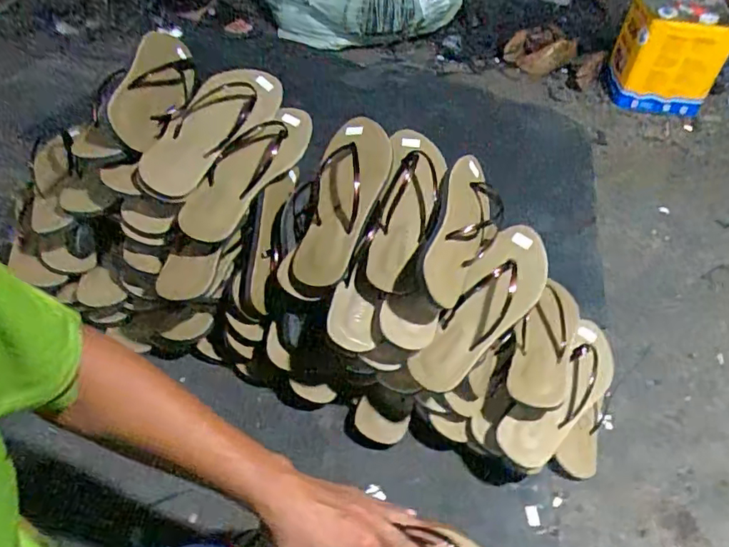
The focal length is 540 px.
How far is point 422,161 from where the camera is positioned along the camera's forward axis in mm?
699

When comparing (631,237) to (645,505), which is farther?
(631,237)

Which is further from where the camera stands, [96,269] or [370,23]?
[370,23]

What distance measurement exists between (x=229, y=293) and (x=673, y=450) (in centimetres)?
69.5

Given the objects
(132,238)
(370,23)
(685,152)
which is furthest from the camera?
(685,152)

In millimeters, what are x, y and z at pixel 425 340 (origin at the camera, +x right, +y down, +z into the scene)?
(73, 80, 648)

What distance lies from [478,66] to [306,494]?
4.766ft

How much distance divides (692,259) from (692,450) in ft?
1.45

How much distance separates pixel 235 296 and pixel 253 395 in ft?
0.48

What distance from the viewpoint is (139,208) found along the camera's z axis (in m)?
0.68

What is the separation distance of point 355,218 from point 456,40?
42.26 inches

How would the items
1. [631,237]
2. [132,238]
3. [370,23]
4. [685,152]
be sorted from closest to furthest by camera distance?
[132,238]
[631,237]
[370,23]
[685,152]

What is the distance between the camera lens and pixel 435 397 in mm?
715

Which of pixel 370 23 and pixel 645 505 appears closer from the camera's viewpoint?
pixel 645 505

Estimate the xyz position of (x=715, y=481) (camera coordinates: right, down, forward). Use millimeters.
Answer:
(508, 301, 784)

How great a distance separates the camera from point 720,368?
3.091 ft

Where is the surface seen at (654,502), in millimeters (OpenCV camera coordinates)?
(396, 313, 741)

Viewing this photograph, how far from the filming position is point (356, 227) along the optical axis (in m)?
0.68

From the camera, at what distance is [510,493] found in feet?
2.35

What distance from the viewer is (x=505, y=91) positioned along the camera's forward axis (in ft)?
5.36

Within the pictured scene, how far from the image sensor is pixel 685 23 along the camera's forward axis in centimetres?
137.6

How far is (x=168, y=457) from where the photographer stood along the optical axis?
446mm

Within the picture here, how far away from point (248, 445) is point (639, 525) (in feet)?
1.83
